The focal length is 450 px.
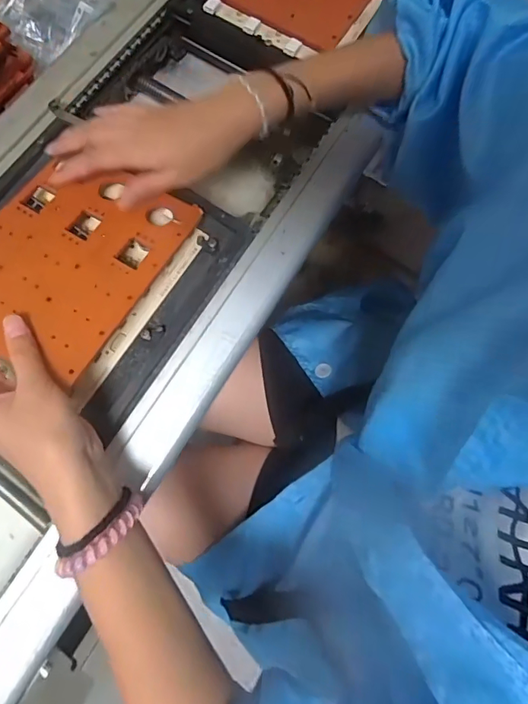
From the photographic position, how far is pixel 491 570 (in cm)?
29.5

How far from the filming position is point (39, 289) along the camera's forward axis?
34.1cm

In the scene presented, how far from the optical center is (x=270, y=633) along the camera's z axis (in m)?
0.555

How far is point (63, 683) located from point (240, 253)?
1.168 ft

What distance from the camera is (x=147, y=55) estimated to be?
1.519 feet

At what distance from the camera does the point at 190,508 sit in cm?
56.1

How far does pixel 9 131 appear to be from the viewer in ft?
1.281

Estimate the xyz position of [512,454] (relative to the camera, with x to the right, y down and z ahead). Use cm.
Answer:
(11.5, 4.2, 25.0)

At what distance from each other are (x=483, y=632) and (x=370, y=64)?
0.372 metres

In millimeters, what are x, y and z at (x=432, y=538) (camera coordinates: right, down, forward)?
(102, 108, 339)

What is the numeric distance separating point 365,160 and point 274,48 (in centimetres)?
16.2

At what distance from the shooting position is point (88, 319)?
1.113ft

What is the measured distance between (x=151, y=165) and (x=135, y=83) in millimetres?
252

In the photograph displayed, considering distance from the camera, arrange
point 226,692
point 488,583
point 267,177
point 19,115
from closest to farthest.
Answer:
point 488,583
point 226,692
point 19,115
point 267,177

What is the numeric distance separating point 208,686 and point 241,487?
0.278 m

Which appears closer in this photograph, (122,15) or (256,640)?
(122,15)

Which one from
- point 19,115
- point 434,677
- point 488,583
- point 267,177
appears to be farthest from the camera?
point 267,177

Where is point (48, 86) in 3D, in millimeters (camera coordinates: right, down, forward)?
(-223, -275, 396)

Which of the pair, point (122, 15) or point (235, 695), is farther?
point (122, 15)

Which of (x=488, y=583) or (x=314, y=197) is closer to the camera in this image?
(x=488, y=583)

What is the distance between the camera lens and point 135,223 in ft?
1.190

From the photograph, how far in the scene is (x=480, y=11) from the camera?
1.023ft

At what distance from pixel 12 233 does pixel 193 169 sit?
16.4cm
